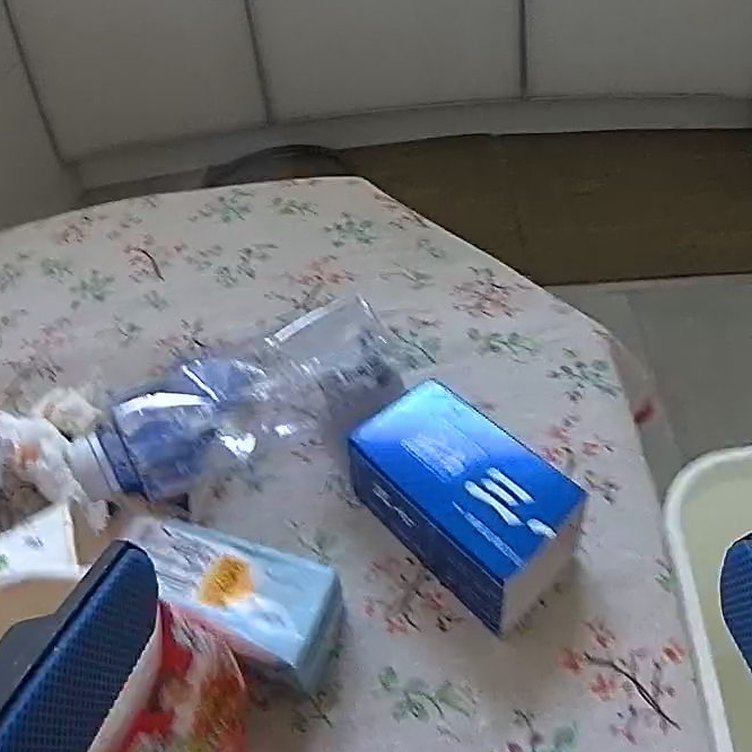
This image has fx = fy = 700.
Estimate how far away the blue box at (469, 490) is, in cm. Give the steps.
Actual span ≈ 7.0 cm
Opposite edges: (411, 551), (518, 439)
Span in pixels = √((518 − 411)² + (551 − 439)²) = 155 px
Depth = focal length × actual span / span in pixels = 700 × 7.0 / 155 = 31.6 cm
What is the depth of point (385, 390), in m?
0.36
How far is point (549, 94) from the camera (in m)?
1.03
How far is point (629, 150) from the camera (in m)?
1.05
